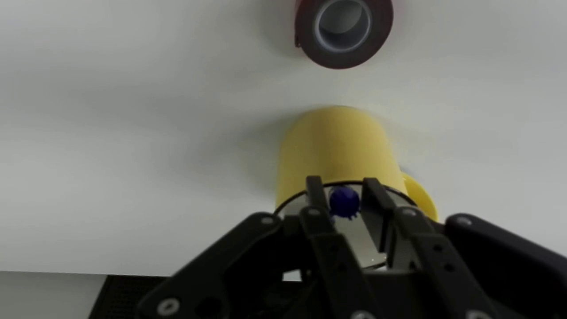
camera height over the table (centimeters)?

About 20.5 centimetres.

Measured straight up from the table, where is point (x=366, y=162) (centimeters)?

About 6.6 centimetres.

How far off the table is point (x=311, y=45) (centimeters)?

About 2.4 centimetres.

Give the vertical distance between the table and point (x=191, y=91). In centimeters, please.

About 0.0 centimetres.

